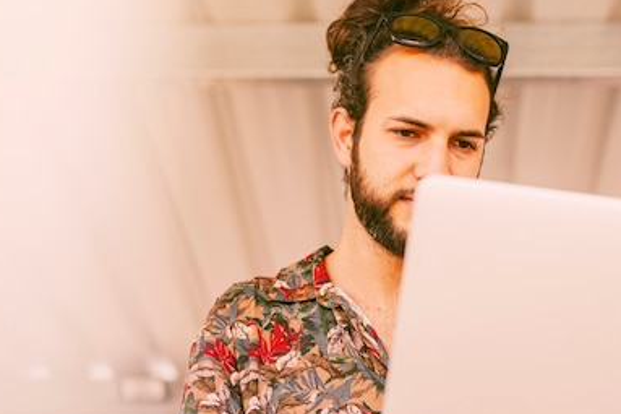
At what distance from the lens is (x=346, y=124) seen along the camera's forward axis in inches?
67.9

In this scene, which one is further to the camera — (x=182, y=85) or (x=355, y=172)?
(x=182, y=85)

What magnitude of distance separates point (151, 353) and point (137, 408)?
388 millimetres

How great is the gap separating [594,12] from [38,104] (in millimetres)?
1577

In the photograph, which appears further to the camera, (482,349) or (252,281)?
(252,281)

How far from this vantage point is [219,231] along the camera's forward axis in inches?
137

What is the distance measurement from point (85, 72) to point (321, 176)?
89 centimetres

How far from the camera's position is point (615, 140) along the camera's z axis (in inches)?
114

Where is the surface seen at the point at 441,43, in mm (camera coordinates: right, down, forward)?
(222, -277, 1623)

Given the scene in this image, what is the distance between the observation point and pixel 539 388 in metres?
0.79

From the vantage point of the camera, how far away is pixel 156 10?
2506 mm

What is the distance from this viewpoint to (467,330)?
0.78 m

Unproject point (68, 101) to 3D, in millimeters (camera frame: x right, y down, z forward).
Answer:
(-691, -303, 2830)

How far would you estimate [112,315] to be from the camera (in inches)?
158

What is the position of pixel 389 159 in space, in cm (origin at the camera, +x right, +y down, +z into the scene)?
(13, -8, 156)

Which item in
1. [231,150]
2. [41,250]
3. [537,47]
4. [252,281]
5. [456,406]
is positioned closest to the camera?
[456,406]

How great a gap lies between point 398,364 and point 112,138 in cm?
236

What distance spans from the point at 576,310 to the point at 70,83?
204 cm

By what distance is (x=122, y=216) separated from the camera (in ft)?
11.2

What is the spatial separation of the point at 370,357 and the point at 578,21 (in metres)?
1.45

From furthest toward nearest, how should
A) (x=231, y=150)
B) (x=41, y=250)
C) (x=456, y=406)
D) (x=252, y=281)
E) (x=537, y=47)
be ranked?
(x=41, y=250) > (x=231, y=150) > (x=537, y=47) > (x=252, y=281) > (x=456, y=406)

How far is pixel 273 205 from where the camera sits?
3.33m

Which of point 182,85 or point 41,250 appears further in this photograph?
point 41,250
